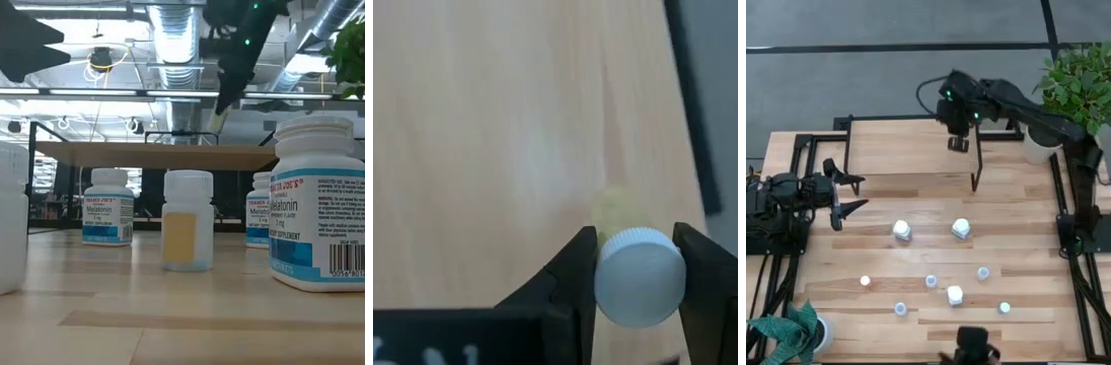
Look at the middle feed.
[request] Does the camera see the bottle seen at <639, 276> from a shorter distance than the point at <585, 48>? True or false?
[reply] true
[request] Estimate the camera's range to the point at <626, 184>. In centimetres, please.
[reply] Approximately 19.8 centimetres.
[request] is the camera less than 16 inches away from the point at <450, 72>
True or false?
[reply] true
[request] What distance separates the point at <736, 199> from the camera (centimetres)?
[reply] Looks like 114.7 centimetres.
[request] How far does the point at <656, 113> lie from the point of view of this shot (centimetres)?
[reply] Depth: 20.5 centimetres.
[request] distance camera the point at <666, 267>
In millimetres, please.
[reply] I'd say 84 millimetres.
